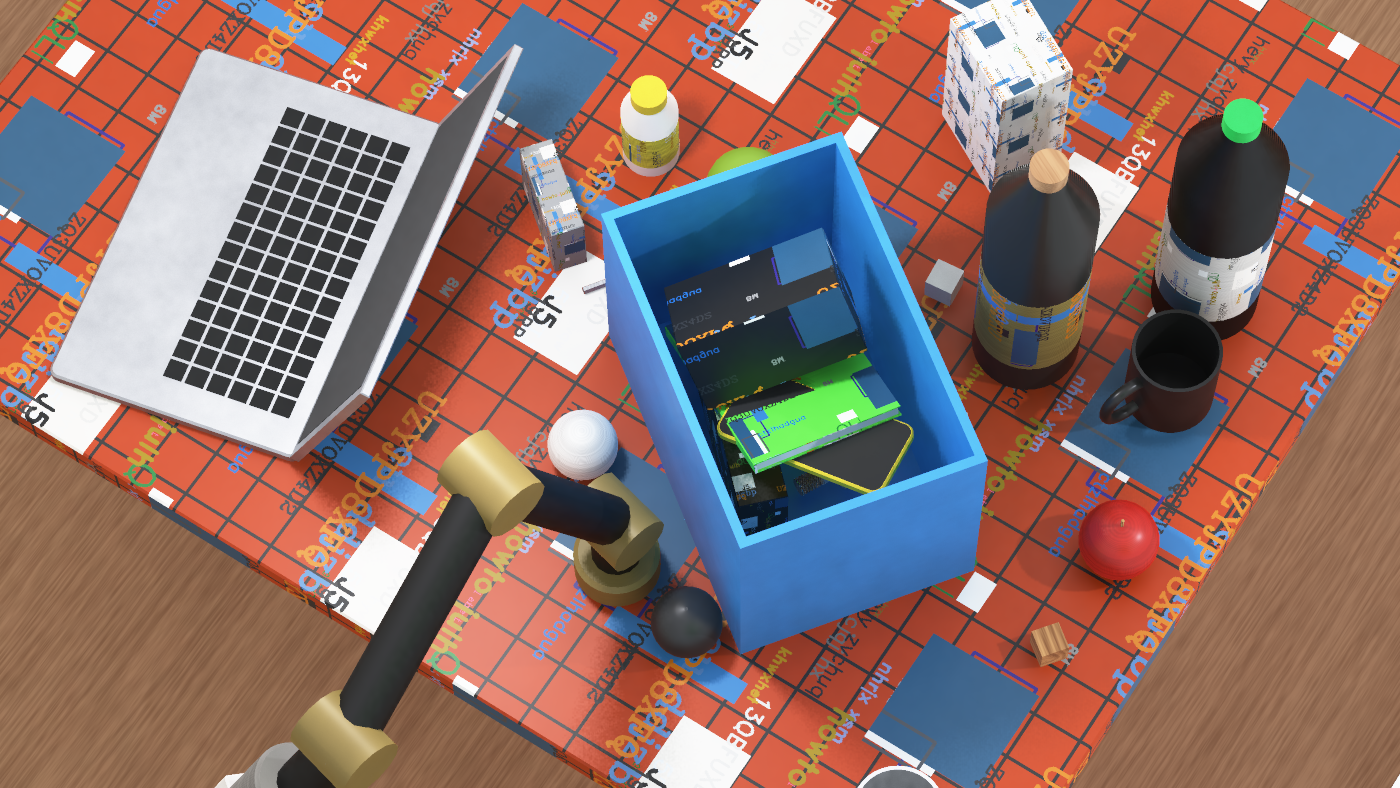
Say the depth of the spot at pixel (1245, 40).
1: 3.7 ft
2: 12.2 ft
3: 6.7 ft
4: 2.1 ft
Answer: 2
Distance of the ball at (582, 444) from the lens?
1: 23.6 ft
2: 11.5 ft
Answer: 2
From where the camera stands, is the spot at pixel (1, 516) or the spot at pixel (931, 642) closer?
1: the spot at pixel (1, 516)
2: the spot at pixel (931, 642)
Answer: 2
